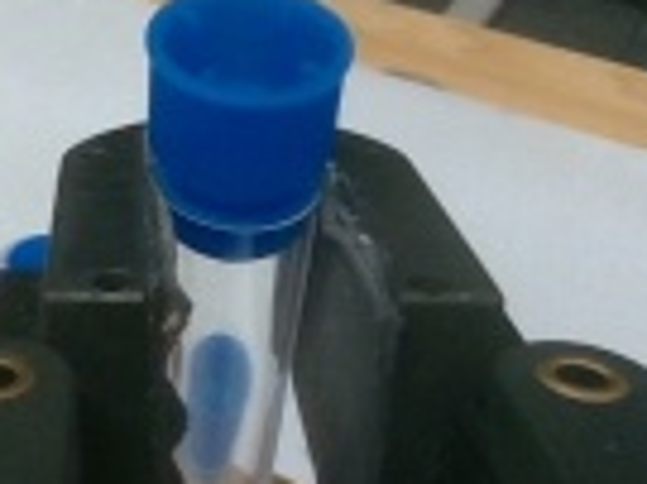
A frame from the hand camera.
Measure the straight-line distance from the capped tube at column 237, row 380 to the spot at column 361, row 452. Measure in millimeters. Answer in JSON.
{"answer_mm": 11}
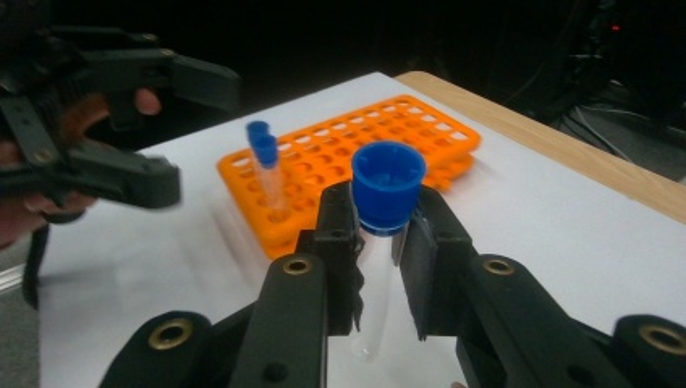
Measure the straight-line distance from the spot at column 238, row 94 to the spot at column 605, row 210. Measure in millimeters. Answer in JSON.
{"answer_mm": 348}
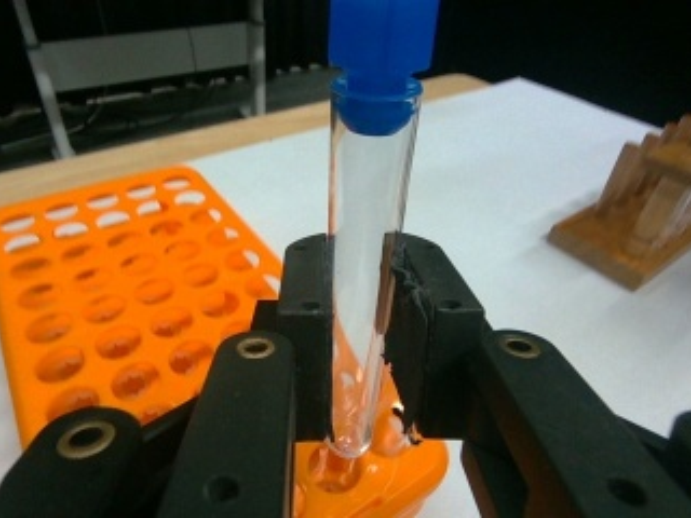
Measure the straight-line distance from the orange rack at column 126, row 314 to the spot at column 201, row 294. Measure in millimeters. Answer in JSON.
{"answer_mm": 33}
